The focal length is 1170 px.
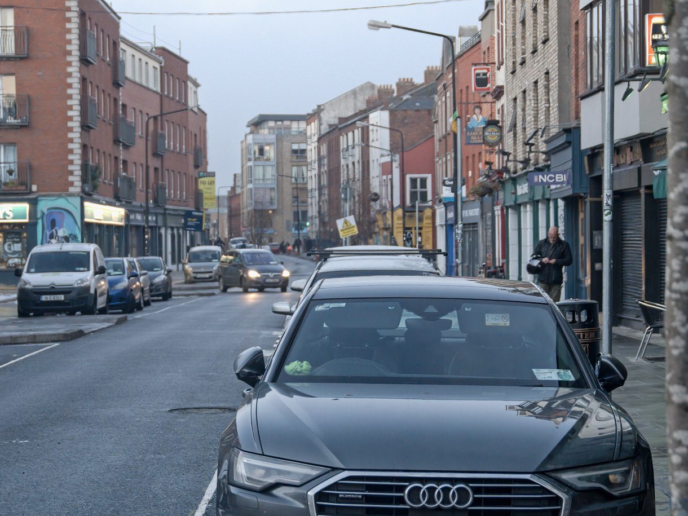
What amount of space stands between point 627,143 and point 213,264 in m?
37.6

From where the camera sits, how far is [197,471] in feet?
28.4

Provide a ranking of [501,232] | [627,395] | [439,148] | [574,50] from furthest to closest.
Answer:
[439,148] → [501,232] → [574,50] → [627,395]

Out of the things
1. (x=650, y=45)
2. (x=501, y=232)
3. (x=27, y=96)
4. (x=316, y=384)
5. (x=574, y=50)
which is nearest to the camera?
(x=316, y=384)

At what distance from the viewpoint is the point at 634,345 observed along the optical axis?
19665 millimetres

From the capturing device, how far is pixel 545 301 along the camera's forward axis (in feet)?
20.9

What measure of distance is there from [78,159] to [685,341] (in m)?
54.8

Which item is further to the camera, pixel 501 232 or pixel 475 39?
pixel 475 39

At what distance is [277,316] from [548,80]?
10.9 meters

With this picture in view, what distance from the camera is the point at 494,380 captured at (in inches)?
225

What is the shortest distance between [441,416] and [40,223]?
52861 mm

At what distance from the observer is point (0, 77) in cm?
5557

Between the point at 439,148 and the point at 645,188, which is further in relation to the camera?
the point at 439,148

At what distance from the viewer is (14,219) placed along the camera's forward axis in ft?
181

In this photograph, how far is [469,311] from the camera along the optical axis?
6194mm

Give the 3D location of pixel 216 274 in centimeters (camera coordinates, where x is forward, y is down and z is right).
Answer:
(5926, 86, -642)

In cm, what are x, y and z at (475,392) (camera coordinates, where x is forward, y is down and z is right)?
(543, 62, 61)

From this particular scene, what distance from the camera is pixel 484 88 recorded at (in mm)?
48633

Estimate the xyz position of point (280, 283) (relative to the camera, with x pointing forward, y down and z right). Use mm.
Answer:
(47690, 1055, -2578)

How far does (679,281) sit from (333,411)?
7.21ft

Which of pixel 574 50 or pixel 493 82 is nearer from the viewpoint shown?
pixel 574 50

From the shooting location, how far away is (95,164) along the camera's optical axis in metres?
59.0

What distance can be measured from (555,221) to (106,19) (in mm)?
38707
